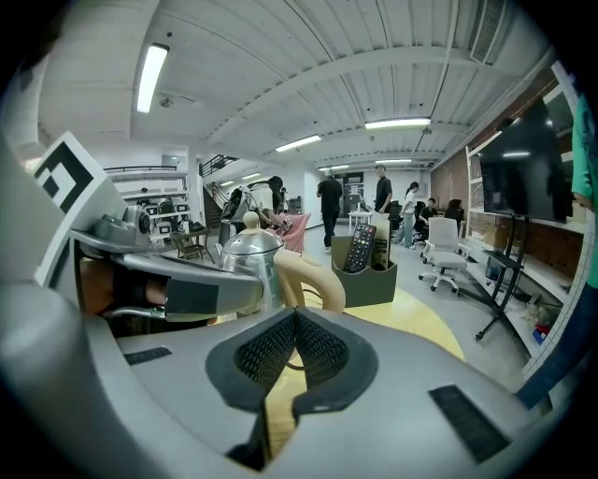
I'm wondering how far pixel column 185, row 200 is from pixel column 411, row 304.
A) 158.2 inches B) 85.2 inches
A
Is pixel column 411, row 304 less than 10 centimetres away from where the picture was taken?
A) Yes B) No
B
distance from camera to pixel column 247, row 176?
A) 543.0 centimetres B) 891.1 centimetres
A
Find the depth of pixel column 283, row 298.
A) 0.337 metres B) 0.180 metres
B
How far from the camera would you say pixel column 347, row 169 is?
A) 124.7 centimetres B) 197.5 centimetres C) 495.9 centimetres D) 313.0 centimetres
C
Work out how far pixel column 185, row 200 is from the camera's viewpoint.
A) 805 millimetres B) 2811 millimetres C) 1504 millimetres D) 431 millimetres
B
